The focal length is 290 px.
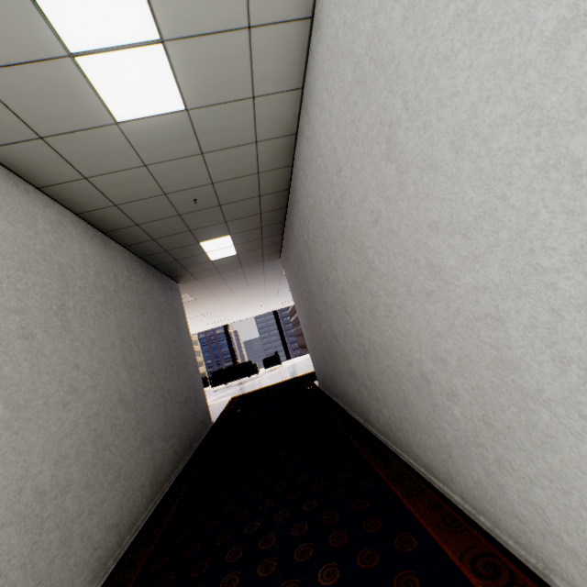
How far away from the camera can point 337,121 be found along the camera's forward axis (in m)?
1.85

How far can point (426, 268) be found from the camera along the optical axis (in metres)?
1.37

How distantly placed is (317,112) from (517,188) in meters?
1.71

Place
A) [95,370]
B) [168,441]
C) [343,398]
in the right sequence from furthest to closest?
[343,398] > [168,441] > [95,370]

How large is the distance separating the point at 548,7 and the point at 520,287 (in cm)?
69

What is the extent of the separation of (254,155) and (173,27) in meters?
1.30

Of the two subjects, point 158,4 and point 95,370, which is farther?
point 95,370

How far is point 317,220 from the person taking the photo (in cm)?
291

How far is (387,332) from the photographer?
201cm

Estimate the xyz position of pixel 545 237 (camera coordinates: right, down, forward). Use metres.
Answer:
(0.69, -0.15, 0.80)

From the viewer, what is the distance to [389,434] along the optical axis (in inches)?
102

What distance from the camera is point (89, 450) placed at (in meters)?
2.21

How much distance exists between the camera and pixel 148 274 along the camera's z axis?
4598 mm

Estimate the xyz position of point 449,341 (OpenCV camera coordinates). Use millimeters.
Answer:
(720, 222, 1351)

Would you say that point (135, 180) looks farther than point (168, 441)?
No

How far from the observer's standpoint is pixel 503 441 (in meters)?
1.19

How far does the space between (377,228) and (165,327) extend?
13.2 ft

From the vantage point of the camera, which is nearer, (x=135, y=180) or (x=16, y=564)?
(x=16, y=564)

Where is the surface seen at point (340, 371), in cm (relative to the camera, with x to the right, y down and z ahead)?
(61, 100, 380)

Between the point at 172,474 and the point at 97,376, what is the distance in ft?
5.64

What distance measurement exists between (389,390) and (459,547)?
3.22ft

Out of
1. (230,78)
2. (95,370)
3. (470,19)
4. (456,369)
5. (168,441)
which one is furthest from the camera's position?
(168,441)

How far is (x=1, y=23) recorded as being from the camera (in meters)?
1.38
